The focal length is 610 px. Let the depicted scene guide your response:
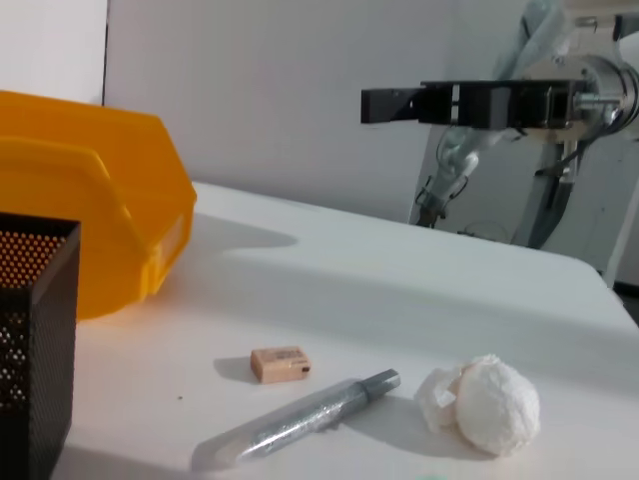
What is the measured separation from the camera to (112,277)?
370 mm

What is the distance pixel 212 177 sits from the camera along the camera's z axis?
784mm

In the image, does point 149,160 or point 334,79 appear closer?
point 149,160

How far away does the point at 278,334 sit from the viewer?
0.425 m

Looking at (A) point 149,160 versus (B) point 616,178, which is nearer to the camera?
(A) point 149,160

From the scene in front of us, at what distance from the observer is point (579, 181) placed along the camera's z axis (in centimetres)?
190.8

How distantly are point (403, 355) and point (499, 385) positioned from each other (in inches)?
4.23

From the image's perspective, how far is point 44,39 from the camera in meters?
0.618

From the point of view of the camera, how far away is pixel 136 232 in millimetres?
356

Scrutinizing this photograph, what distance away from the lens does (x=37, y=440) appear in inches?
9.36

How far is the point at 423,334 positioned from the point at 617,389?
0.137 metres

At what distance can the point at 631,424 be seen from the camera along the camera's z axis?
1.282 feet

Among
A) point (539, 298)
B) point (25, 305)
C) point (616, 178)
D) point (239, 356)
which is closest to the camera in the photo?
point (25, 305)

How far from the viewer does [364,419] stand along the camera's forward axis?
34.7 cm

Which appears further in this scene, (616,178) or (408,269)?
(616,178)

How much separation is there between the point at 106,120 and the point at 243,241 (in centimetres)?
17.9

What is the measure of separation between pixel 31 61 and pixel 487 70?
1.919 metres

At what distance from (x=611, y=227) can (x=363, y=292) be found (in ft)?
5.507

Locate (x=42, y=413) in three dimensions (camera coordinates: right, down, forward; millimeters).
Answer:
(-106, 67, 240)

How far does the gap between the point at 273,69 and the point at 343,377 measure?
18.13 inches

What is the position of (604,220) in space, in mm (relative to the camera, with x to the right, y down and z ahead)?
(916, -70, 1930)

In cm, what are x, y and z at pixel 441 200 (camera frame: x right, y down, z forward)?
(41.9, -13.7, 197.7)

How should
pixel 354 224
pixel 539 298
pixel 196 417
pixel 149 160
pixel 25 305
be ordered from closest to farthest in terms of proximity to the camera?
pixel 25 305
pixel 196 417
pixel 149 160
pixel 539 298
pixel 354 224
